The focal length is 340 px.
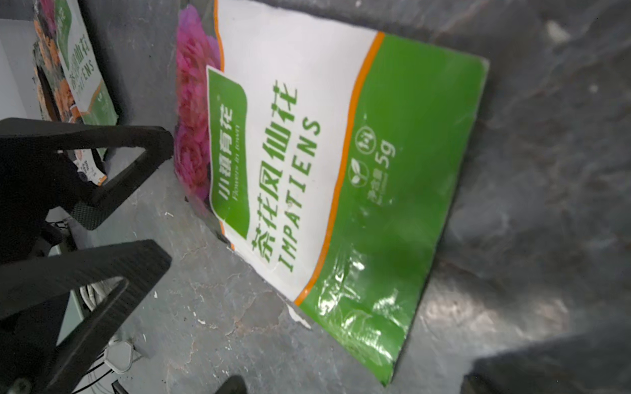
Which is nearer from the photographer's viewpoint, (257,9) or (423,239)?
(423,239)

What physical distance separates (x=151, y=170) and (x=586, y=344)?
212 millimetres

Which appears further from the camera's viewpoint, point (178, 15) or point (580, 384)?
point (178, 15)

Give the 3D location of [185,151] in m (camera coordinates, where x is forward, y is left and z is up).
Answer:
(0.178, 0.063, 0.021)

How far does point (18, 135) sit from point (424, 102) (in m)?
0.20

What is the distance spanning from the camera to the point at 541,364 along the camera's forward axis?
7.5 centimetres

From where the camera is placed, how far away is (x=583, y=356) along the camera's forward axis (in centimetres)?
6.7

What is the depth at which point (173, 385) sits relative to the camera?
0.37 m

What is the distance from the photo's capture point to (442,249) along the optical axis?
3.48 inches

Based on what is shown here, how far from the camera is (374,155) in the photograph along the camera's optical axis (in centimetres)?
9.6

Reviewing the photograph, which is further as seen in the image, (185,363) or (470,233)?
(185,363)

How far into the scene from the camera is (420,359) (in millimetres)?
104

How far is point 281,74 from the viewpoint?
118 millimetres

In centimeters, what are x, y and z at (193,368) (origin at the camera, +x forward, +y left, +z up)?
(29.8, 9.9, -13.4)

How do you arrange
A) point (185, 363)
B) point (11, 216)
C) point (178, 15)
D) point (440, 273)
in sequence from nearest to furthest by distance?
1. point (440, 273)
2. point (178, 15)
3. point (11, 216)
4. point (185, 363)

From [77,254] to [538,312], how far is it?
0.14 metres

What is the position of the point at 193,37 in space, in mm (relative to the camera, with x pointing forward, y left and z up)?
(150, 50, 63)

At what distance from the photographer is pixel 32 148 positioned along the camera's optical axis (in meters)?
0.19

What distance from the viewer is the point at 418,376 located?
0.11 metres

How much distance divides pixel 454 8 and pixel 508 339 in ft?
0.25

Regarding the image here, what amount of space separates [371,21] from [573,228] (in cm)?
6.7

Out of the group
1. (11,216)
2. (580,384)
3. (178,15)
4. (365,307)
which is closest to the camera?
(580,384)

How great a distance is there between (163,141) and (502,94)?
180 mm
